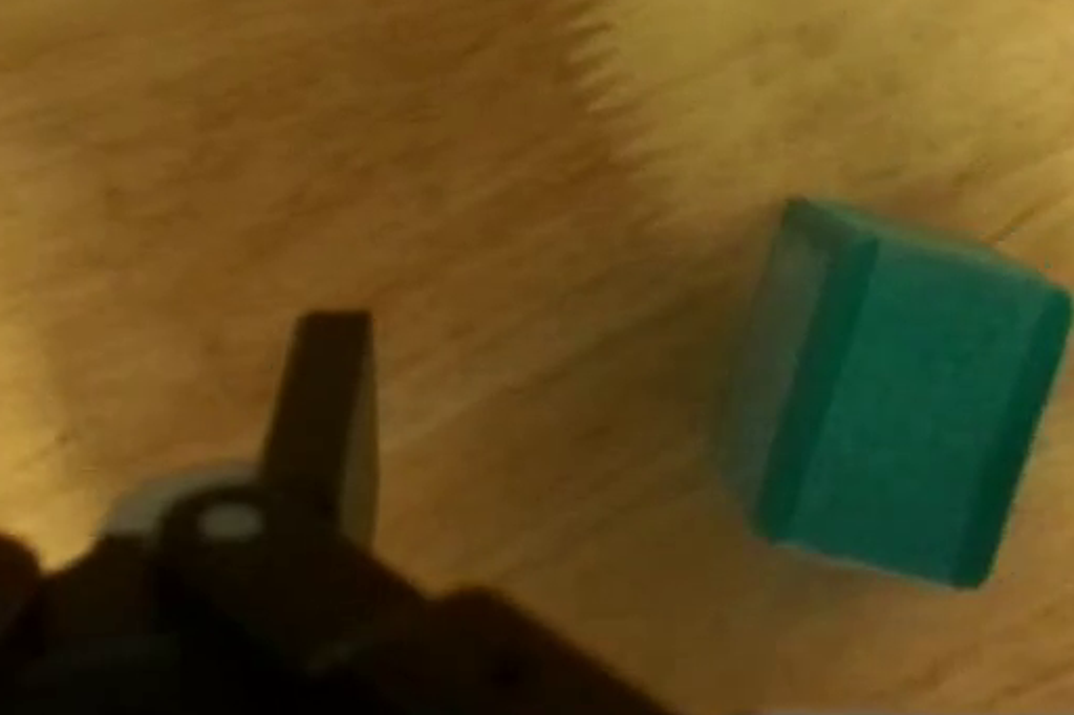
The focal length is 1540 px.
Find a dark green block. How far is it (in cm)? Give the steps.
Position in the image: (903, 342)
Edge pixels: (842, 556), (934, 237)
Size in the image = √((934 - 842)² + (556 - 237)²) = 332 px
Physical size ≈ 3.4 cm
Distance = focal length × physical size / size in the image = 1540 × 3.4 / 332 = 15.8 cm
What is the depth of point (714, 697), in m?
0.190
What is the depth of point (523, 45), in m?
0.179
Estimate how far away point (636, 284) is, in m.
0.183
